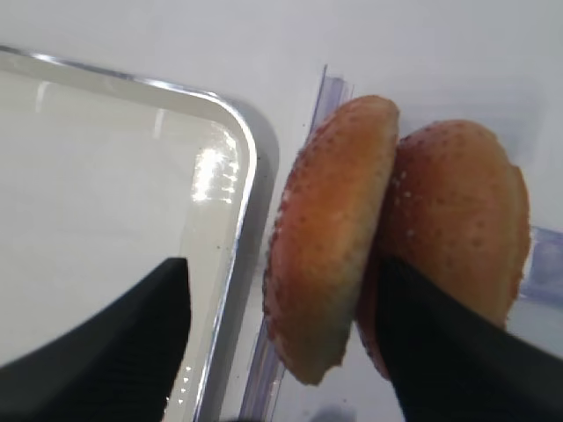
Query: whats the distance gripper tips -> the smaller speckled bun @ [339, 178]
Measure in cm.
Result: 3.6
